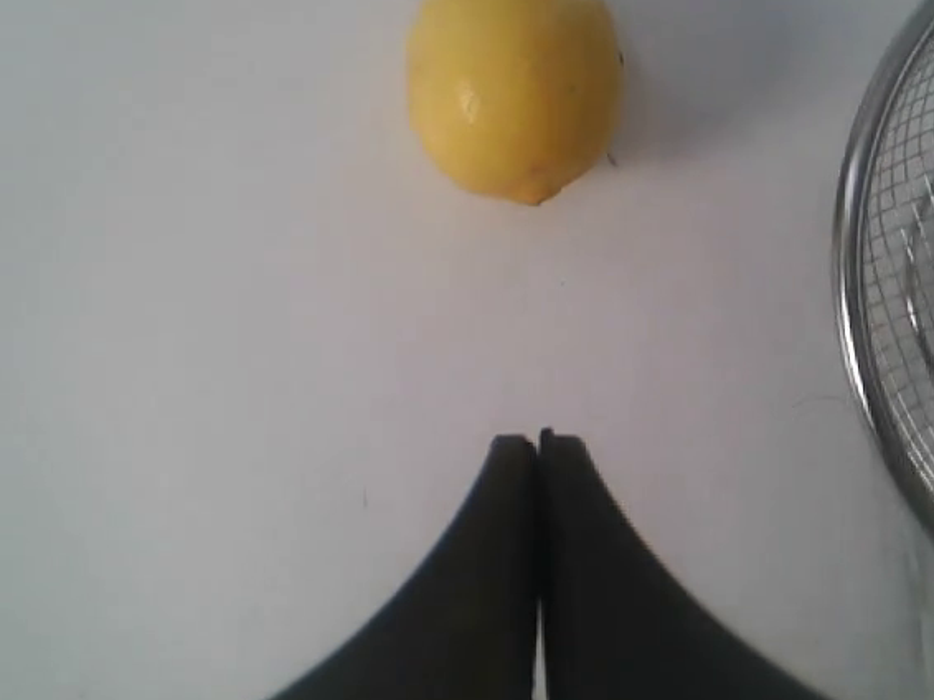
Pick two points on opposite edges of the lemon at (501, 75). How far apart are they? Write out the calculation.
Real size ≈ 5.6 cm
Edge pixels: (406, 75), (622, 75)
Size in pixels = 622 - 406 = 216 px
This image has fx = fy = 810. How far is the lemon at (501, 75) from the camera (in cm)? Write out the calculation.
Depth = focal length × real size / size in pixels = 810 × 5.6 / 216 = 21.0 cm
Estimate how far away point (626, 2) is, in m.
0.259
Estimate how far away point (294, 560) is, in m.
0.231
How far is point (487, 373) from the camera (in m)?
0.243
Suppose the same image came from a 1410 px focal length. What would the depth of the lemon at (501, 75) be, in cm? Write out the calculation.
Depth = focal length × real size / size in pixels = 1410 × 5.6 / 216 = 36.6 cm
